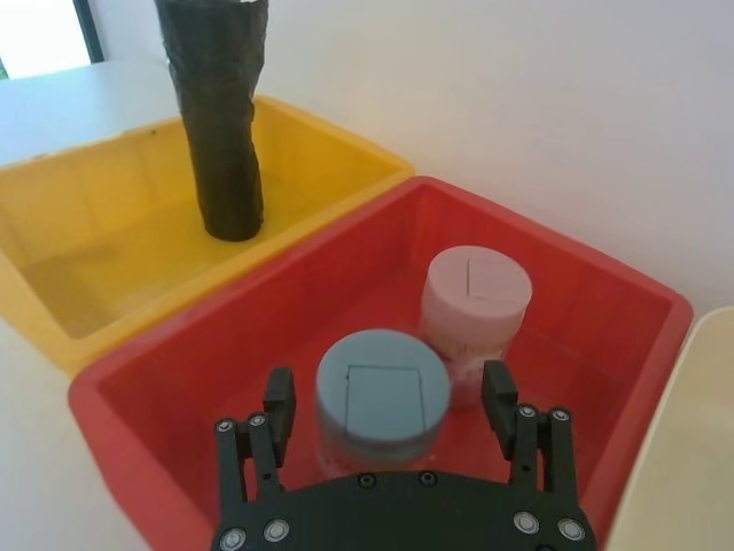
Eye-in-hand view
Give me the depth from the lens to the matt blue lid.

About 16.2 cm from the camera.

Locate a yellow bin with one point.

(92, 219)

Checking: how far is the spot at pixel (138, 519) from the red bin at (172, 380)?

Just about 7.2 cm.

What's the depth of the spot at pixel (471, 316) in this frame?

That's 20.1 cm.

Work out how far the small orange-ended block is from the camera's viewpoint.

I'd need a view that shows the small orange-ended block, and this one doesn't.

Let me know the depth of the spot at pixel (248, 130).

It's about 29.9 cm away.

